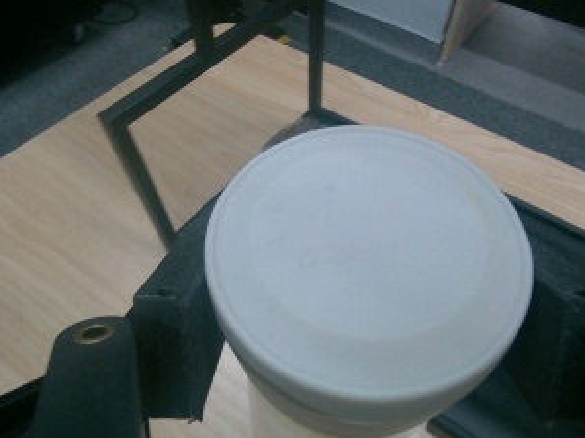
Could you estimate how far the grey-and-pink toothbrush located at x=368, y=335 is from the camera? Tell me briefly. I can't spot any grey-and-pink toothbrush.
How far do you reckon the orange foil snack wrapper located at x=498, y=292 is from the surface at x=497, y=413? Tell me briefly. I can't answer that: there isn't an orange foil snack wrapper in the photo.
